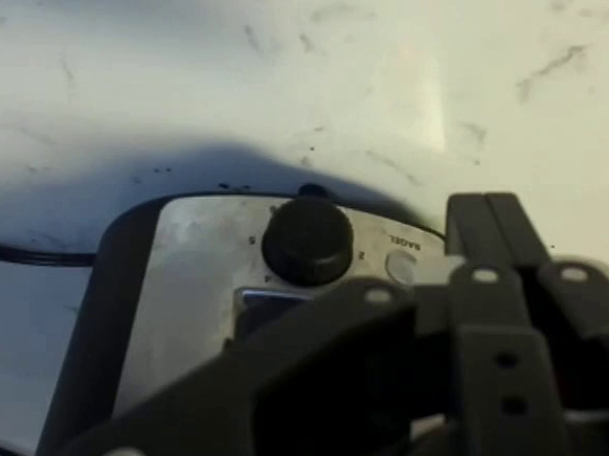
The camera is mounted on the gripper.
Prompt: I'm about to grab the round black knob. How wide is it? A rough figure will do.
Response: Around 27 mm.

